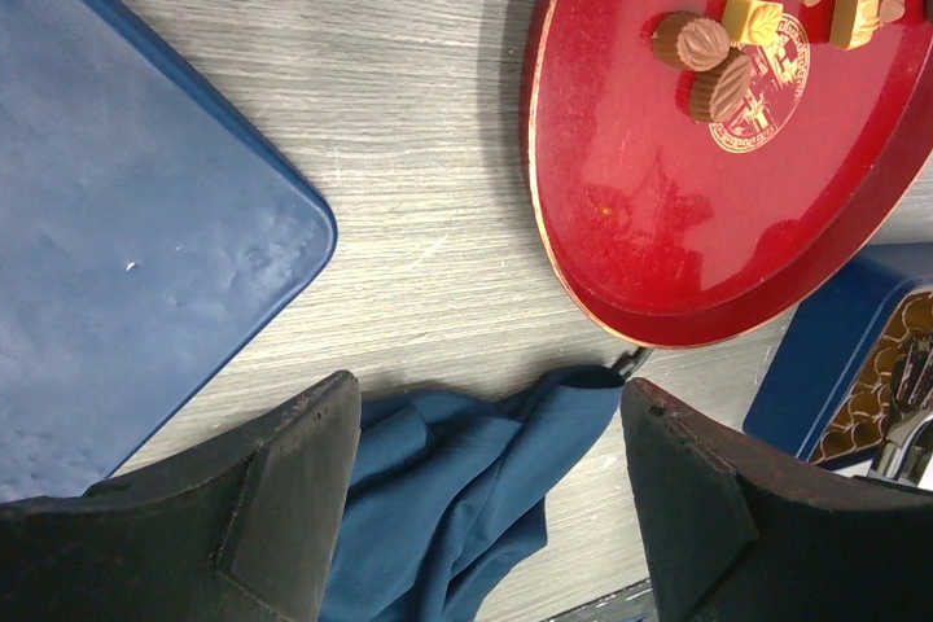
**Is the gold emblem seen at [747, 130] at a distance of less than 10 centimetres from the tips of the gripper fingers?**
No

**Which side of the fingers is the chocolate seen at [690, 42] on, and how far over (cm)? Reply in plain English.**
Estimate: 8.8 centimetres to the right.

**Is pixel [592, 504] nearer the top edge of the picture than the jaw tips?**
No.

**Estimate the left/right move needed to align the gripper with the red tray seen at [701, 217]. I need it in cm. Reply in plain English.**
Best guess: 12.3 centimetres to the right.

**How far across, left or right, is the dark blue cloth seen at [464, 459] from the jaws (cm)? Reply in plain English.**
Estimate: 1.5 centimetres to the left.

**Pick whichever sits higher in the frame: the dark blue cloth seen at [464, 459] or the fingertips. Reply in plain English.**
The fingertips are higher in the frame.

